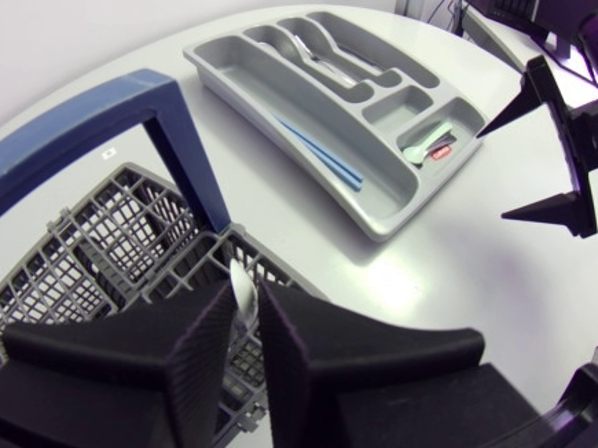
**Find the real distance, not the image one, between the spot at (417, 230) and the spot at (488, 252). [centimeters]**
9.2 cm.

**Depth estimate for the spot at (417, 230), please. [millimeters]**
303 mm.

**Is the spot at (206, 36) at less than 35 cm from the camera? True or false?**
False.

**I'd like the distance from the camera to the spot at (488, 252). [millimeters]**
296 mm.

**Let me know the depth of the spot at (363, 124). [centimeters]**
31.4 cm.

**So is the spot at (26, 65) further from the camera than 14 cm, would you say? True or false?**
True.

